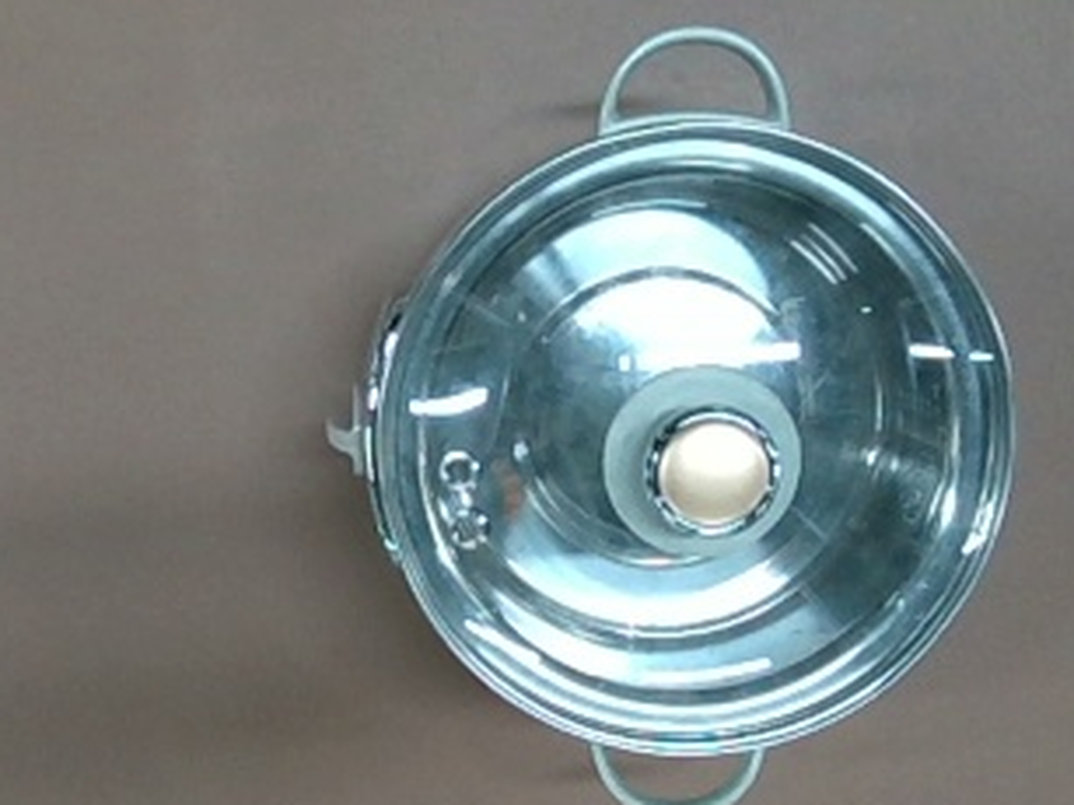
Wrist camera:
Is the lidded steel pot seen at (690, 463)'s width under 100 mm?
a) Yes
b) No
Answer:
b)
